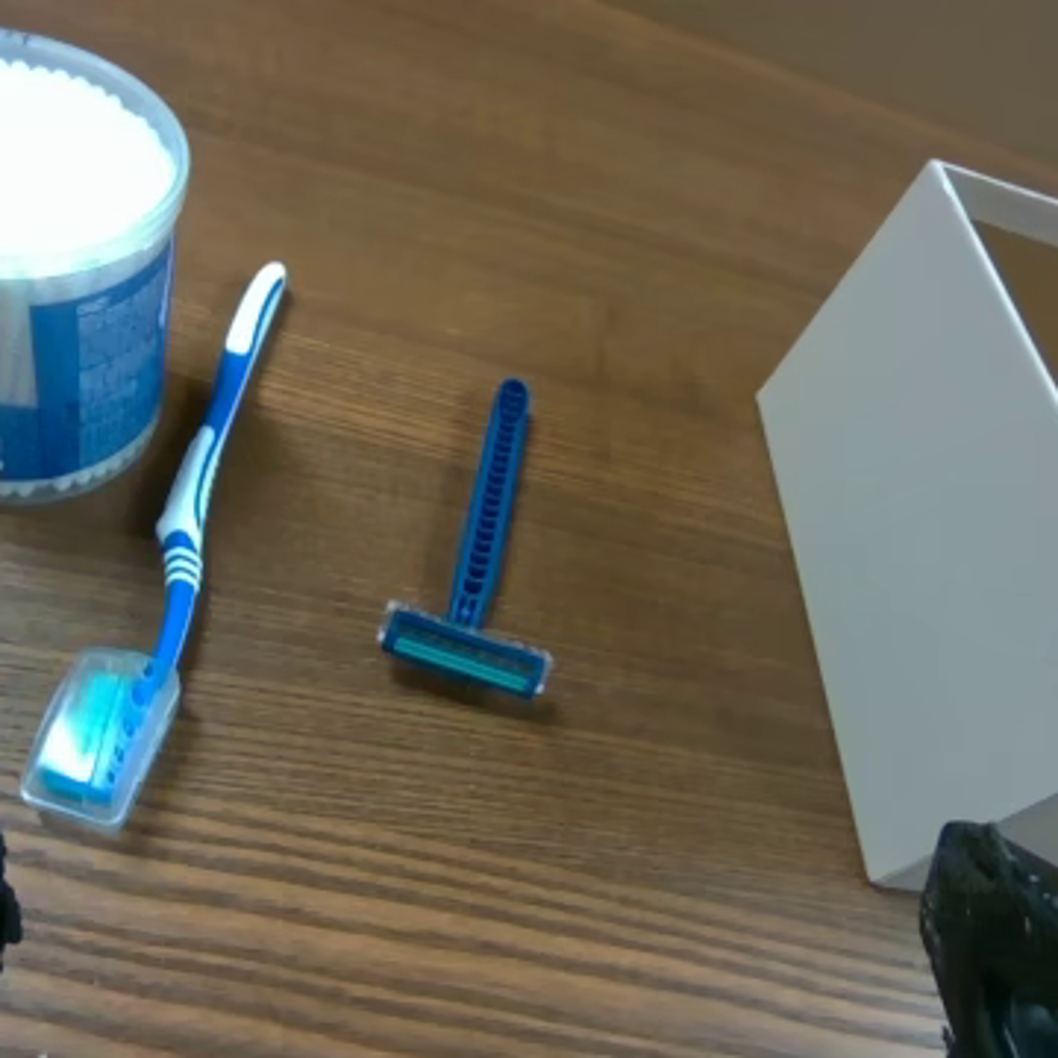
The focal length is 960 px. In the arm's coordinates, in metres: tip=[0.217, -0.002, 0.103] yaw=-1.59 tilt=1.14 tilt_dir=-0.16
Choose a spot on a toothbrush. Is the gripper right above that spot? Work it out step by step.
Toothbrush: pixel (113, 703)
Where the gripper would land: below the image
Gap right in the image ≈ -0.047 m
Gap up in the image ≈ 0.064 m
Image right, in the arm's axes = (cos(yaw), sin(yaw)) = (cos(-1.59), sin(-1.59)) = (-0.019, -1.000)
Image up, in the arm's axes = (-sin(yaw), cos(yaw)) = (1.000, -0.019)
Move = gap right × image right + gap up × image up = -0.047 × (-0.019, -1.000) + 0.064 × (1.000, -0.019) = (0.065, 0.046) m
New position = tip + move = (0.217, -0.002) + (0.065, 0.046) = (0.282, 0.044) m
Distance to move = √(0.065² + 0.046²) = 0.080 m
Lined up (within 0.02 m)? 0.080 ≥ 0.02, so no
